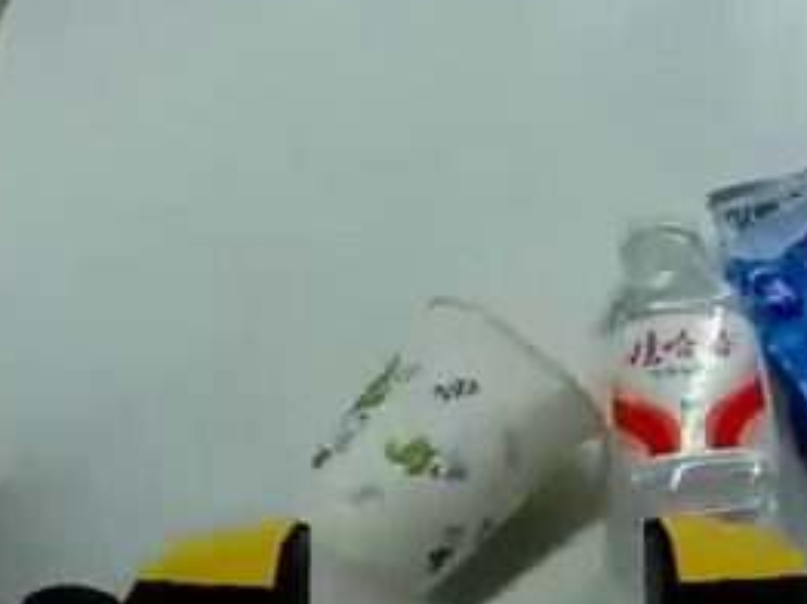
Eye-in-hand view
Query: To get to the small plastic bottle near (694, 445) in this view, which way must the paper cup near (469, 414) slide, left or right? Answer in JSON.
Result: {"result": "right"}
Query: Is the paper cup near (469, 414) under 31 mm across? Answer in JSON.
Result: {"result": false}
